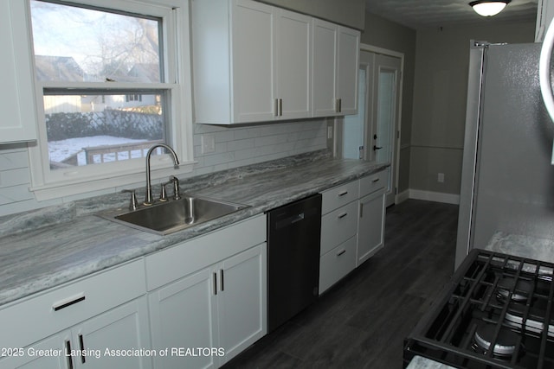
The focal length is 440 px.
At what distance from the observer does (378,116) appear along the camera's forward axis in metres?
5.58

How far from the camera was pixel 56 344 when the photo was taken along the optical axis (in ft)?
5.25

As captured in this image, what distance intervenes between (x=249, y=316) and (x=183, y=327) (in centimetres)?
51

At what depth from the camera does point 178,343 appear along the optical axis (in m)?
2.11

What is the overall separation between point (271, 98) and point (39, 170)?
152cm

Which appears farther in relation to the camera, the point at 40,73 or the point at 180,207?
the point at 180,207

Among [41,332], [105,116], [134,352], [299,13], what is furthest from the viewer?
[299,13]

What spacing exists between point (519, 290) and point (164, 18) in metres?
2.35

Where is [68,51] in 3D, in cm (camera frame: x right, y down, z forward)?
(-107, -68, 228)

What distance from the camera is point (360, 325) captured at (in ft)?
9.89

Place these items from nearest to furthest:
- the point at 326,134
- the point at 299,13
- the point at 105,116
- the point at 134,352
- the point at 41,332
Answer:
the point at 41,332, the point at 134,352, the point at 105,116, the point at 299,13, the point at 326,134

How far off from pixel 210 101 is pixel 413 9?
297 cm

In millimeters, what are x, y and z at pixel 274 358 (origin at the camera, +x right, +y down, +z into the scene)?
(-13, 1032, 2637)

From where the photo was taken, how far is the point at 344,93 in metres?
3.92

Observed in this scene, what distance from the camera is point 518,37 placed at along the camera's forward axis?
550 cm

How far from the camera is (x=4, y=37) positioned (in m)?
1.64

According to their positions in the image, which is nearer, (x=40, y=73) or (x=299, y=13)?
(x=40, y=73)

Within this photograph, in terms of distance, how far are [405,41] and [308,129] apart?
2.69 metres

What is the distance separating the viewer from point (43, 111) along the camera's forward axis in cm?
218

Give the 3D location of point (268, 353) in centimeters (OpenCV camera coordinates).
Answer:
(-5, 102, 268)

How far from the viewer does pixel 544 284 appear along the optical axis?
140 centimetres

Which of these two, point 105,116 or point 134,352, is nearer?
point 134,352

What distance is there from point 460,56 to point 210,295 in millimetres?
5088
